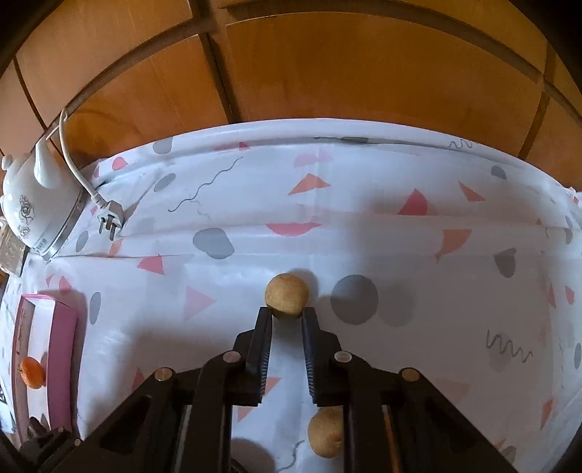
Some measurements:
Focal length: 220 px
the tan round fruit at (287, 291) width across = 2.5 centimeters
